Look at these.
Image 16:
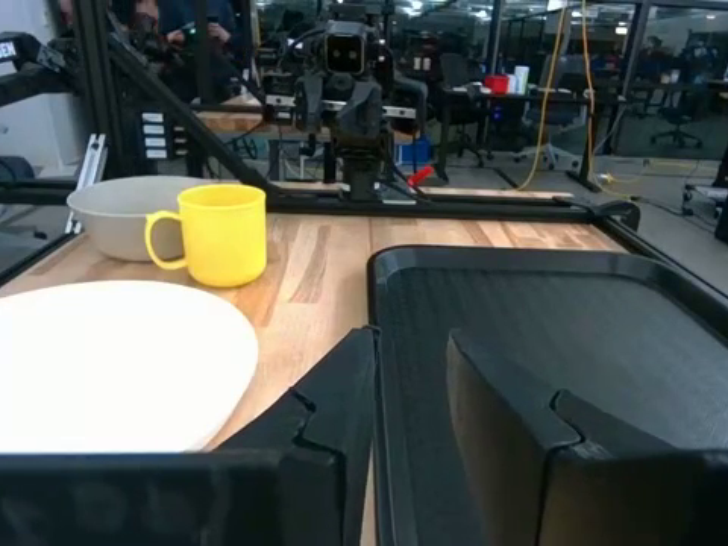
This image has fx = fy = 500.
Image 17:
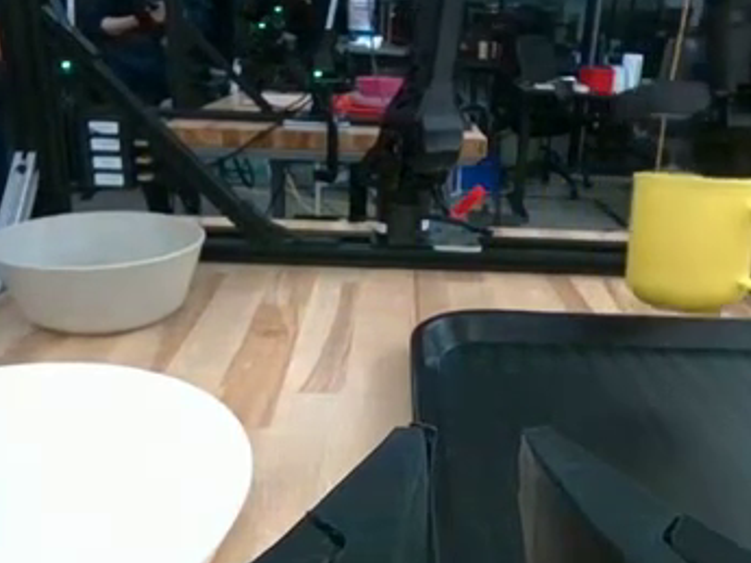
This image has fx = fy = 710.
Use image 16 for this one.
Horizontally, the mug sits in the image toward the left.
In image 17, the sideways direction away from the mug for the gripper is left.
